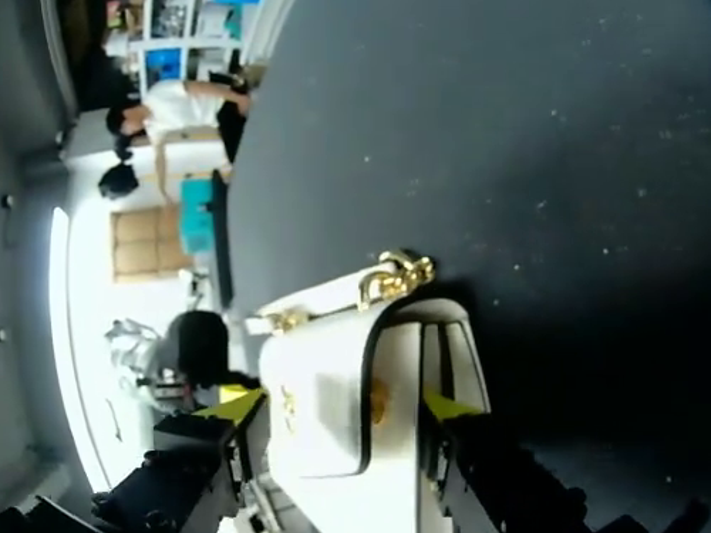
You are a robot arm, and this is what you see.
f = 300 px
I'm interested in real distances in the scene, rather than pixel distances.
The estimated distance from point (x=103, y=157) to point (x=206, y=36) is 1.90 metres.
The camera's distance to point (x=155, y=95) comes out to 1.29 metres.
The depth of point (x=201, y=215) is 1.32 metres.
